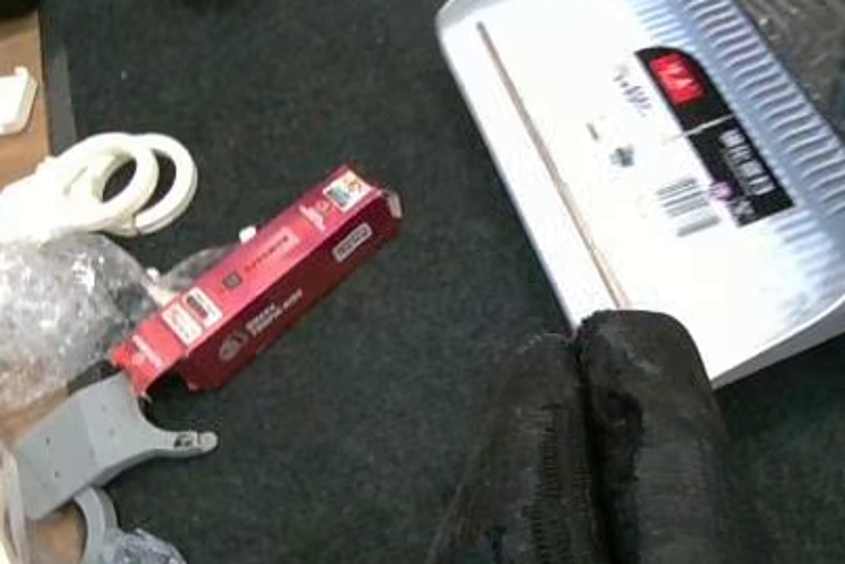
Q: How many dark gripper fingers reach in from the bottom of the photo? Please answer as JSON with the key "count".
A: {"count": 2}
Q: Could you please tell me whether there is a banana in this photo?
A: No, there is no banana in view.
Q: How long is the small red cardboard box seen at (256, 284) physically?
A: 0.137 m
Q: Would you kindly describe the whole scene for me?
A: A long red box with printed labels lies on a dark surface, with a large white and silver ridged object bearing a black and red label at the upper right. On the left are white rings, clear crinkled plastic and a grey plastic-looking part. Dark gripper fingers reach in from the bottom.
